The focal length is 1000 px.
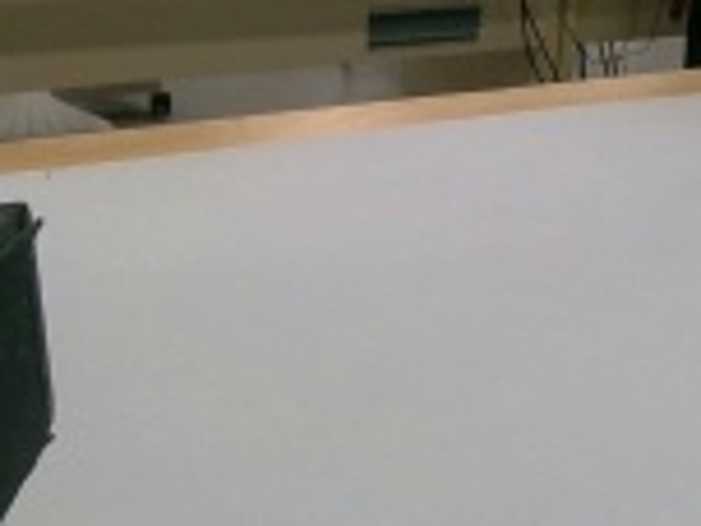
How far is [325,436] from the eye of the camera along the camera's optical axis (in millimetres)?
278

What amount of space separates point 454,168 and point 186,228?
0.430ft

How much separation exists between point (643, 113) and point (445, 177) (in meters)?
0.154

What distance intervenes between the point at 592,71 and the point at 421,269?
1.540 metres

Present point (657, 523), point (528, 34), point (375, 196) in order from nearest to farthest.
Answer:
point (657, 523) < point (375, 196) < point (528, 34)

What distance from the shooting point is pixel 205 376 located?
30.2 centimetres

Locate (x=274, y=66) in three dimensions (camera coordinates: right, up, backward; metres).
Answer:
(-0.120, 0.315, -1.591)

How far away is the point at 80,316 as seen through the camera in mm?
331

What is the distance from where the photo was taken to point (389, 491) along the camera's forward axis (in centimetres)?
25.8

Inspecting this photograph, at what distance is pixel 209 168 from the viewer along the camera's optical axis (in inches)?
17.57

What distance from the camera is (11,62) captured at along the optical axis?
1.436m

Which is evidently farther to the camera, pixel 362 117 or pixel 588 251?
pixel 362 117

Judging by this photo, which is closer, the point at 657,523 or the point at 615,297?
the point at 657,523

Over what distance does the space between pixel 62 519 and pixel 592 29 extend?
1680mm

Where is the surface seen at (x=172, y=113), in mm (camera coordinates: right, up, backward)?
(-394, 337, -2238)

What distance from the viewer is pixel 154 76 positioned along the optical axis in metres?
1.523

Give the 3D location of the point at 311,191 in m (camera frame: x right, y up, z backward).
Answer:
(-0.016, 0.031, -0.429)

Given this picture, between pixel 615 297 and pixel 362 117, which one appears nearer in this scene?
pixel 615 297

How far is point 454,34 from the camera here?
5.527 ft

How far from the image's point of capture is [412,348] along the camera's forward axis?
31.8 centimetres

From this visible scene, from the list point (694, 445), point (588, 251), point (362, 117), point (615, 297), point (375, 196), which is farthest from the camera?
point (362, 117)

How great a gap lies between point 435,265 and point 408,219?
4.1 centimetres

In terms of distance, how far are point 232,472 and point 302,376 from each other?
47 mm
